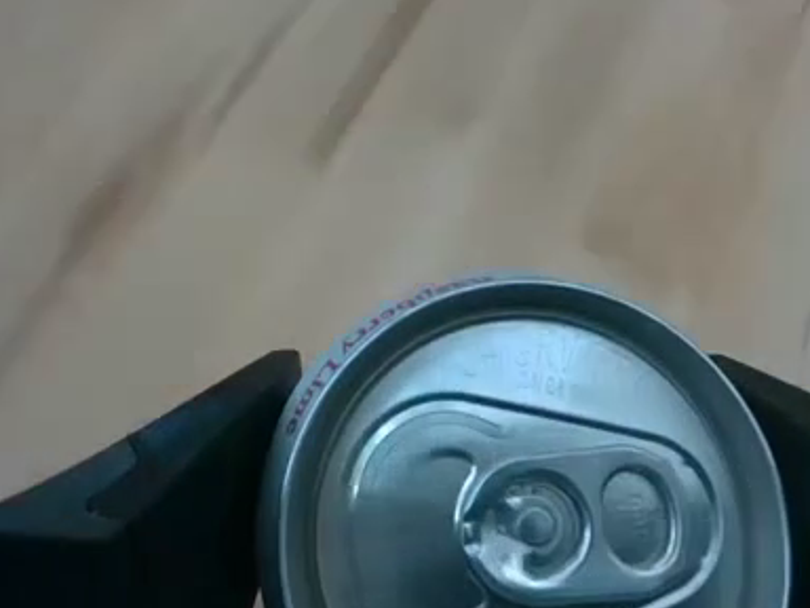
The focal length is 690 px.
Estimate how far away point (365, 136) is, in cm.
24.4
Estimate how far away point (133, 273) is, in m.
0.225
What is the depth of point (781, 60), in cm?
25.8
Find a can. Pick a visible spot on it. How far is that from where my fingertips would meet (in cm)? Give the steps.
Where the fingertips would meet: pixel (499, 383), depth: about 11.0 cm
Can: pixel (522, 488), depth: about 8.0 cm
Forward = object depth - fingertip depth = 8.0 - 11.0 = -3.0 cm
Right of the fingertips: about 0.0 cm
Down from the fingertips: about 0.7 cm
Distance = sqrt(forward^2 + right^2 + down^2) = sqrt((-3.0)^2 + 0.0^2 + 0.7^2) = 3.1 cm
